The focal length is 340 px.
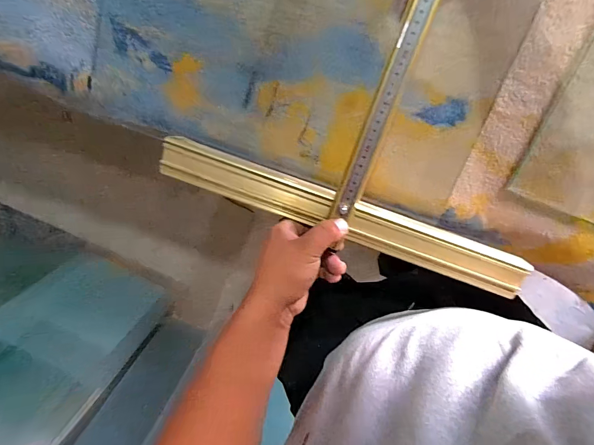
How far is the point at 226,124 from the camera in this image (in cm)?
45.6

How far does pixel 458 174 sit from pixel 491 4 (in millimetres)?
190

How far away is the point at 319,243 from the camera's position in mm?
375

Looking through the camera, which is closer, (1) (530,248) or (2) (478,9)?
(2) (478,9)

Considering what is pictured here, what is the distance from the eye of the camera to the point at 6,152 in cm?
90.5

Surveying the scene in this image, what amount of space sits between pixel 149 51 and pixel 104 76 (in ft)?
0.224

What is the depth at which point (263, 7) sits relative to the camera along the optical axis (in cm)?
41.3

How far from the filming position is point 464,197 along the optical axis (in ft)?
1.457

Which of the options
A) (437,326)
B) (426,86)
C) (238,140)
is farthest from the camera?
(238,140)

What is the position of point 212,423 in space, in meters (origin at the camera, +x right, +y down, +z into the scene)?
(-0.080, 0.191, 0.328)

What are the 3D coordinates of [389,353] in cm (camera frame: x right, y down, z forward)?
(9.6, 13.6, 35.8)

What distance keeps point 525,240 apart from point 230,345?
15.36 inches

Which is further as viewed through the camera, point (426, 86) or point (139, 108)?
point (139, 108)

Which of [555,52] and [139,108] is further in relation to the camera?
[139,108]

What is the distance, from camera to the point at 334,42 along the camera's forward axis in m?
0.417

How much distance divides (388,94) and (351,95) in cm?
7.1

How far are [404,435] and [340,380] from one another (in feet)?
0.351

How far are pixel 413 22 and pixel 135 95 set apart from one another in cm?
35.3

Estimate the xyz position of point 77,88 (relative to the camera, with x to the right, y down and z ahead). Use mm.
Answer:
(-300, -183, 471)

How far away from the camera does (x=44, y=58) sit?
452mm

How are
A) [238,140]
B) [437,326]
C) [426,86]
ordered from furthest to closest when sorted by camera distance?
[238,140]
[426,86]
[437,326]

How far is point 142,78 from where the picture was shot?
45.2cm

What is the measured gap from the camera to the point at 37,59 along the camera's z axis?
0.456 meters
